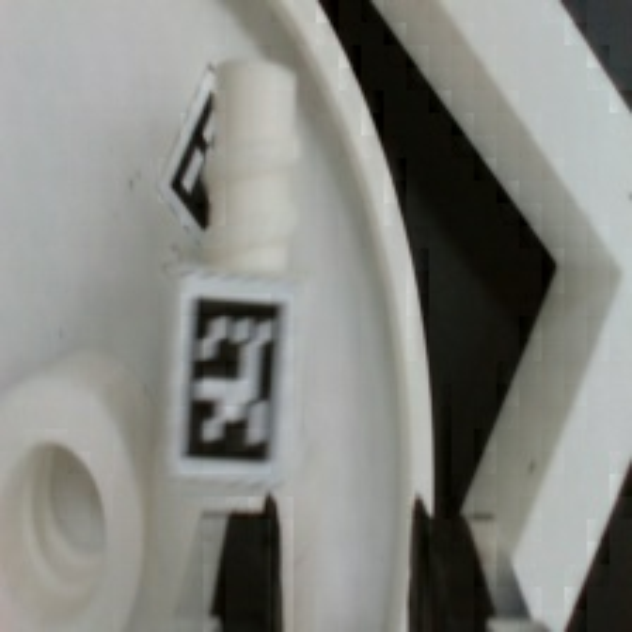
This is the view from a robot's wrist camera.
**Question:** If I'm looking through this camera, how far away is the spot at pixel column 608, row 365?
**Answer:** 12.4 centimeters

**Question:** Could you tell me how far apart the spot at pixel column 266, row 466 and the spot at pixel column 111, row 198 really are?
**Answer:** 6.9 centimeters

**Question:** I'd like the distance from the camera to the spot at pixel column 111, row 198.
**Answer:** 13.0 centimeters

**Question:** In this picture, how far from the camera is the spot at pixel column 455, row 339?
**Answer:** 14.8 centimeters

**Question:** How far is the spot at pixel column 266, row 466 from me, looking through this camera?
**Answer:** 10.0 centimeters

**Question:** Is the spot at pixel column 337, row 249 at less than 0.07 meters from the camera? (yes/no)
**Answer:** no

